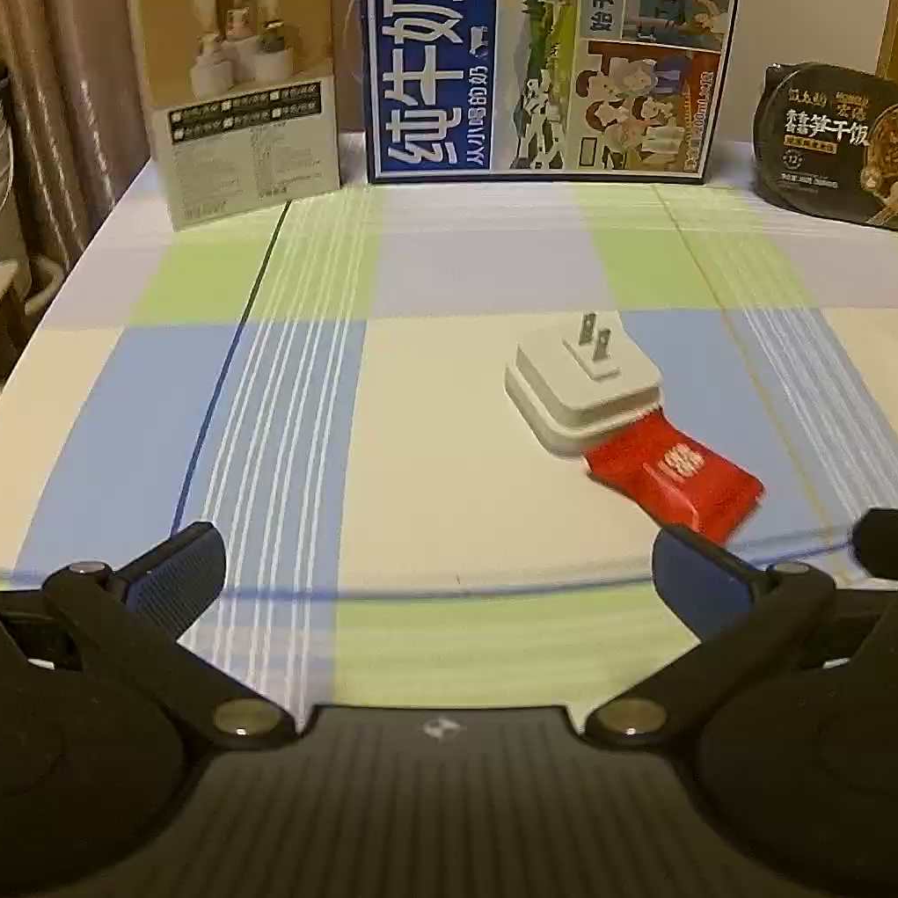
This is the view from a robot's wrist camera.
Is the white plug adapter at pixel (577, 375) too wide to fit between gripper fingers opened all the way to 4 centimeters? Yes.
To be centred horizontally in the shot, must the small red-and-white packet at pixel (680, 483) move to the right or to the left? Left.
